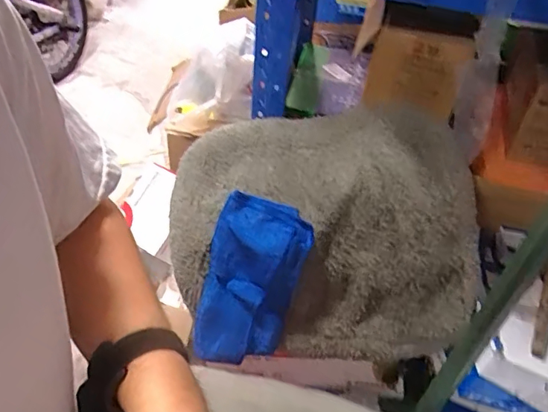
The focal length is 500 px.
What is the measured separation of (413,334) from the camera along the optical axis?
0.877 m

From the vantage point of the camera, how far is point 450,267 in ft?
2.825

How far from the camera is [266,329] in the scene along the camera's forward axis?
884 mm

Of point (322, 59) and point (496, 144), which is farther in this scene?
point (322, 59)

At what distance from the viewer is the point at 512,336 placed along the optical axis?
0.876 meters

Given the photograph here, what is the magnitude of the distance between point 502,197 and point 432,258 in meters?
0.321

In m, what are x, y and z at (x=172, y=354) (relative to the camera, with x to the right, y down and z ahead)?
(-0.071, 0.104, 0.348)

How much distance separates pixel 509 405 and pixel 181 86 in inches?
37.75

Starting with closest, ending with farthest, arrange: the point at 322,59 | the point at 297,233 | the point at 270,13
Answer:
the point at 297,233 < the point at 270,13 < the point at 322,59

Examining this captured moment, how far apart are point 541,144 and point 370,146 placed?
42.1 cm

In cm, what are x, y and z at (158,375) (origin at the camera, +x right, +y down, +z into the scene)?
(-7.6, 11.3, 32.9)

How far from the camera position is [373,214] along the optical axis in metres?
0.849

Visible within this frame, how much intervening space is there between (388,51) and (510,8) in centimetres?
26.6

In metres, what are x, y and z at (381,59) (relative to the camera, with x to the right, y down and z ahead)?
(0.231, -0.315, 1.063)

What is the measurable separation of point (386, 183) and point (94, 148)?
554mm

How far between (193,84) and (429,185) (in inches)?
24.64

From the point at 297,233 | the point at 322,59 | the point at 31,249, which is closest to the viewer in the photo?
the point at 31,249

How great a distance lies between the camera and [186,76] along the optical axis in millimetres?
1190

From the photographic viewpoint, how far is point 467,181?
2.974 ft

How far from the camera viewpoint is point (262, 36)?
90.3cm

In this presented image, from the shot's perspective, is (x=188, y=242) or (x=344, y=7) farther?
(x=344, y=7)

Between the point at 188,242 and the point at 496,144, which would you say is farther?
the point at 496,144

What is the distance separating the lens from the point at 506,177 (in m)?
1.022
